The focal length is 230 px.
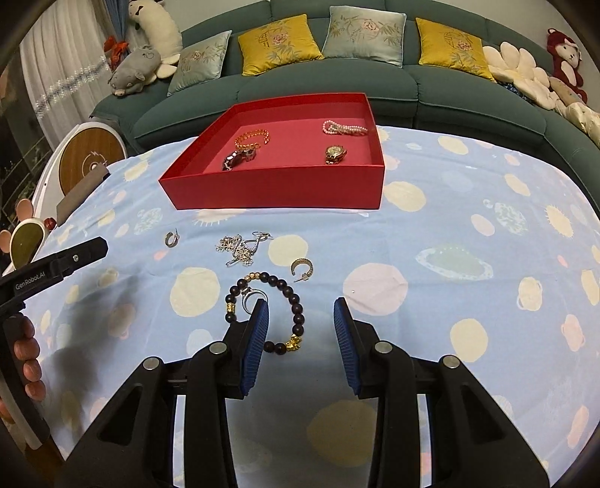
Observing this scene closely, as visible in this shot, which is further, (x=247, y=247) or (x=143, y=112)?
(x=143, y=112)

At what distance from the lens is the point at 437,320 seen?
0.451ft

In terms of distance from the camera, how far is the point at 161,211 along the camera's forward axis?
0.269 metres

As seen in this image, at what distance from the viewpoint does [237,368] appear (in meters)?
0.067

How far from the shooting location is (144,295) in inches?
7.35

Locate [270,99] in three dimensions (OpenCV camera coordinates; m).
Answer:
(-0.052, -0.254, 0.349)

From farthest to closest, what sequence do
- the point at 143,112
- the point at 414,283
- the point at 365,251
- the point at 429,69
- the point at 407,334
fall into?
the point at 143,112, the point at 429,69, the point at 365,251, the point at 414,283, the point at 407,334

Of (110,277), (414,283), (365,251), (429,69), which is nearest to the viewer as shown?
(414,283)

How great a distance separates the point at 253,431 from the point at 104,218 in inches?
15.93

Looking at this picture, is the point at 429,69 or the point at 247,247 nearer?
the point at 247,247

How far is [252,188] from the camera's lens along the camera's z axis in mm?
215

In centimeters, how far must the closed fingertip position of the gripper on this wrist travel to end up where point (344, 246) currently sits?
7.9

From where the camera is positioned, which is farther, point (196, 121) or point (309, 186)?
point (196, 121)

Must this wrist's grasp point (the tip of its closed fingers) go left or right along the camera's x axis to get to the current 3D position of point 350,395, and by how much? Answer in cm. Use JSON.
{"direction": "right", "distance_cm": 3.0}

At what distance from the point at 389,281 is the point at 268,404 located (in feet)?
0.404

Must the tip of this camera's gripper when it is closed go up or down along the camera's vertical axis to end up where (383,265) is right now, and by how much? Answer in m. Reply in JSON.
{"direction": "up", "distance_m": 0.019}

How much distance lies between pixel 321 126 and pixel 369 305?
0.303 meters

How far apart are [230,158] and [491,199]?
0.338 meters

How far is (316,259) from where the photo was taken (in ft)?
0.613

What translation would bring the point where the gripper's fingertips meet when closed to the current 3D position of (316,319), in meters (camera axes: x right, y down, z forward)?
(0.010, 0.017, 0.026)

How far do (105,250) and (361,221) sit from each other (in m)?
0.234

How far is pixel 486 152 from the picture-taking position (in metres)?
0.258

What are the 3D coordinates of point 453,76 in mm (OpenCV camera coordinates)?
(649, -705, 615)

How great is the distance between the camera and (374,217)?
20.6cm

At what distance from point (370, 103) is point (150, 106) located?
1245 millimetres

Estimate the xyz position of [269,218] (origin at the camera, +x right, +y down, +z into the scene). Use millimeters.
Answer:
(-30, -25, 223)

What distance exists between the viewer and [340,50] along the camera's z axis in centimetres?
85.6
